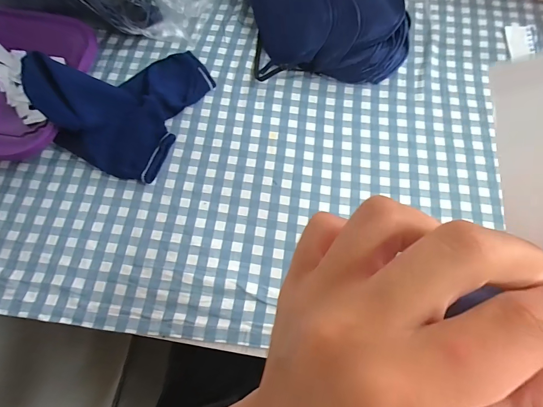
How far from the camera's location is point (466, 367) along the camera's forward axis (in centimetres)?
8.1

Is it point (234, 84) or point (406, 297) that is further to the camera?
point (234, 84)

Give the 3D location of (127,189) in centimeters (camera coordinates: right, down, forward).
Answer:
(-15.3, -1.5, 33.6)

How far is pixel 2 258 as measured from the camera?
0.315 m

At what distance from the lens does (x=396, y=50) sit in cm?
35.0

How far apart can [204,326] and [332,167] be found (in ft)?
0.666

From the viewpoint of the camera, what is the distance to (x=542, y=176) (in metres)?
0.101

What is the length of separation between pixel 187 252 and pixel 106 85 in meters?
0.196

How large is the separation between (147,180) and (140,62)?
6.56 inches

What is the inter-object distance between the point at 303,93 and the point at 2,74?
0.358 m

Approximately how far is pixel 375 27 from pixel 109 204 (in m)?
0.338

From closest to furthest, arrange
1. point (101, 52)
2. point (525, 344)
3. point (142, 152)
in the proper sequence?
point (525, 344)
point (142, 152)
point (101, 52)

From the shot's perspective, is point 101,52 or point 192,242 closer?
point 192,242

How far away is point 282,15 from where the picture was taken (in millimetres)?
374

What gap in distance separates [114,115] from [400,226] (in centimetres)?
30.7

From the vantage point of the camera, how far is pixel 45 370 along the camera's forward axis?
58.1 cm

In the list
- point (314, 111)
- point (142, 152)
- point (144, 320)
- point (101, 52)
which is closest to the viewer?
point (144, 320)

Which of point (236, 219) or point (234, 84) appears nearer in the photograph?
point (236, 219)

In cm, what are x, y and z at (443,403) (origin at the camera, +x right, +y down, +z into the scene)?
(4.3, 5.0, 7.9)

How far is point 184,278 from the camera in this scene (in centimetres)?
29.9

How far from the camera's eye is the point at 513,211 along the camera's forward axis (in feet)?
0.366

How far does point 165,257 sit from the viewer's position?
0.309 metres

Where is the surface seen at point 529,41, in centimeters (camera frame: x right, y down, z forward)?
(31.9, -20.0, 39.1)
